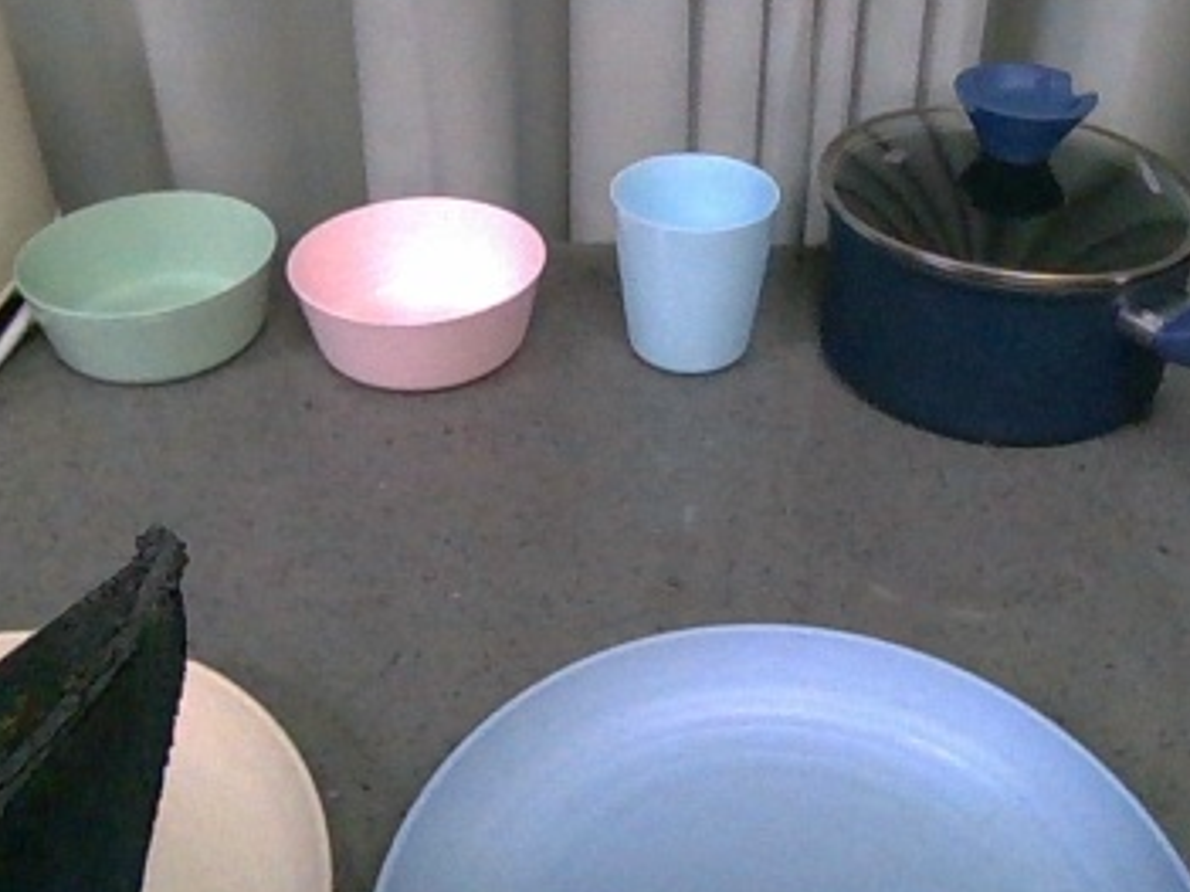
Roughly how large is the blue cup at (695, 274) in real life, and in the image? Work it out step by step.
Actual span: about 10.3 cm
Opposite edges: (695, 154), (695, 371)
Apparent span = 371 - 154 = 217 px
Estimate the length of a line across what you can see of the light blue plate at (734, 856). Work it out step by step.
Actual span: about 21.3 cm
Opposite edges: (388, 859), (1178, 859)
Apparent span = 1178 - 388 = 790 px
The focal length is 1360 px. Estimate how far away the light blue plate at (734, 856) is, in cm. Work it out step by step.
Depth = focal length * actual span / apparent span = 1360 * 21.3 / 790 = 36.7 cm
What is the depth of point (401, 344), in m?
0.587
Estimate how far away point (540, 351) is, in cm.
63.6
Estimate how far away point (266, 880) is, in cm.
36.9
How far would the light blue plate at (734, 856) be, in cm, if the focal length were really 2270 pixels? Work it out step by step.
Depth = focal length * actual span / apparent span = 2270 * 21.3 / 790 = 61.2 cm
